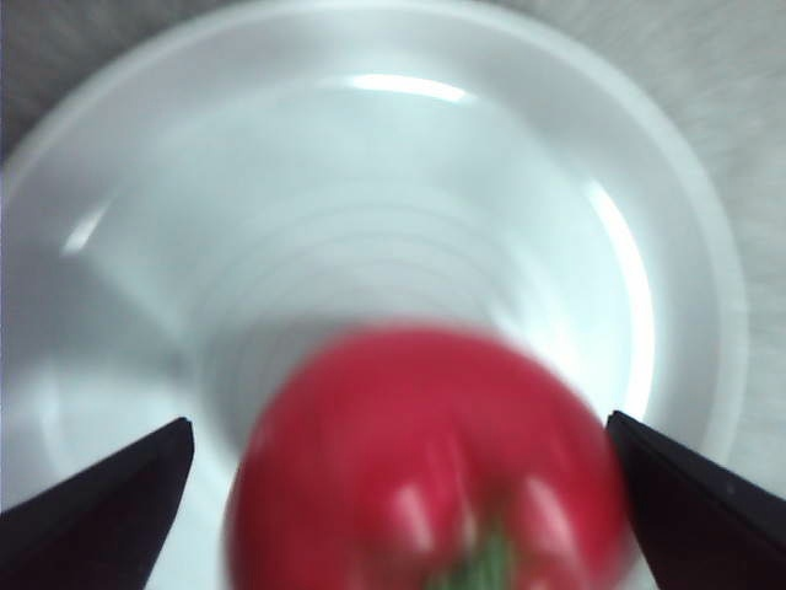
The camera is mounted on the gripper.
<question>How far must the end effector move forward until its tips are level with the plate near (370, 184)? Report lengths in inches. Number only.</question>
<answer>1.2</answer>
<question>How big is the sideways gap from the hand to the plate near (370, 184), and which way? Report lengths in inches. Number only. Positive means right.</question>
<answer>-0.3</answer>
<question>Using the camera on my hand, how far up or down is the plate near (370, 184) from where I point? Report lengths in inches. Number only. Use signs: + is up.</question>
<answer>+1.9</answer>
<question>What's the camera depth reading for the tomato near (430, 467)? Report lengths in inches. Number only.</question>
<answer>4.0</answer>
